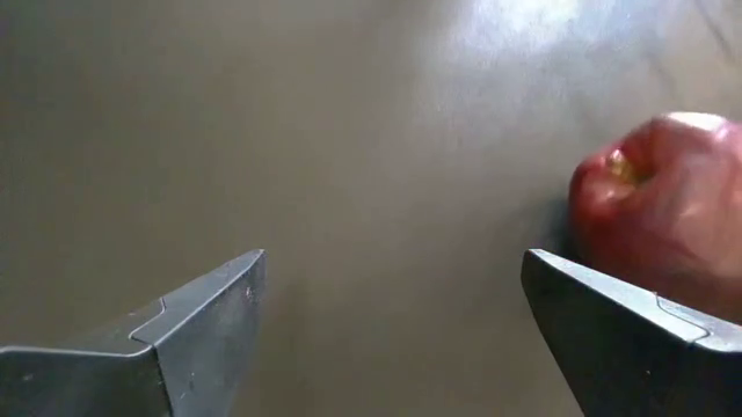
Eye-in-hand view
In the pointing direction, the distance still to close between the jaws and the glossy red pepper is 2.1 centimetres.
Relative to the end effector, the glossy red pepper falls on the right.
